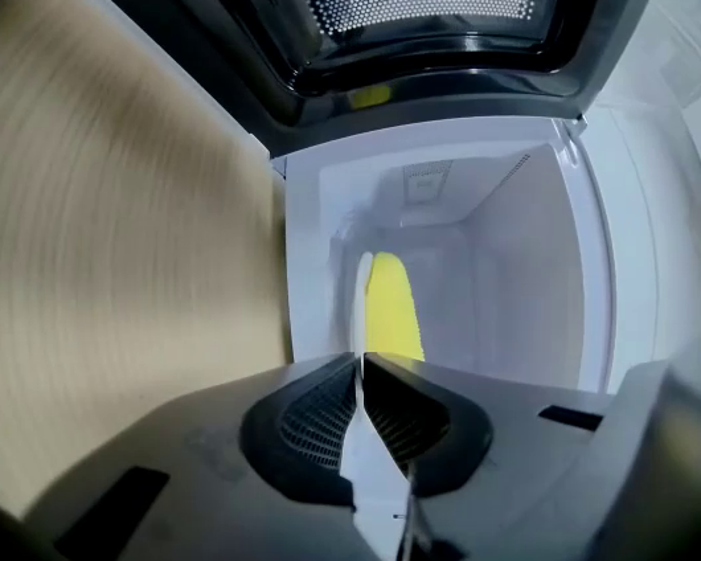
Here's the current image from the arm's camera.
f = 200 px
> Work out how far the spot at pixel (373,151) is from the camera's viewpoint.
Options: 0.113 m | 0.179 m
0.113 m
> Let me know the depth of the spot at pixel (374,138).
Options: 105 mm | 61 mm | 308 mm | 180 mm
105 mm
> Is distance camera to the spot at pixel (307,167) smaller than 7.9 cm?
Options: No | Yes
No
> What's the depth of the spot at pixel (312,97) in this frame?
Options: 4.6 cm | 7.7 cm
7.7 cm
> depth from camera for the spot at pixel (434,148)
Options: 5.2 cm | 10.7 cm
10.7 cm
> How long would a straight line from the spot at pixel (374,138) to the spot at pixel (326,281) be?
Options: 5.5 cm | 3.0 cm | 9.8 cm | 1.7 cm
9.8 cm
